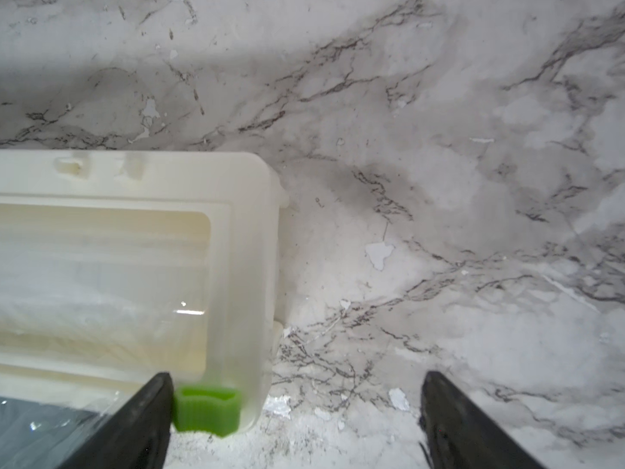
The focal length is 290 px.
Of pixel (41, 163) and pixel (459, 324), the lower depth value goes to pixel (41, 163).
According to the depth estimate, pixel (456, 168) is 168mm from the camera.
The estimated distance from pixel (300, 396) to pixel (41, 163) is 168mm.
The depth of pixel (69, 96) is 178mm.
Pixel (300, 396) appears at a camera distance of 177mm.
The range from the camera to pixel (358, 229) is 172mm.
